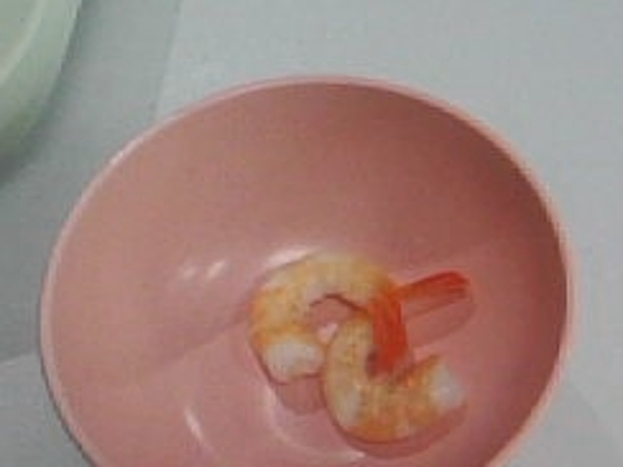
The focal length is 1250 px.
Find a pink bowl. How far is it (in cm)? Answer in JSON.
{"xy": [269, 174], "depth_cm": 36.3}
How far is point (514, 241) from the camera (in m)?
0.344
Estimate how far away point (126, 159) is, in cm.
34.0
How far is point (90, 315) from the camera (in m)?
0.335
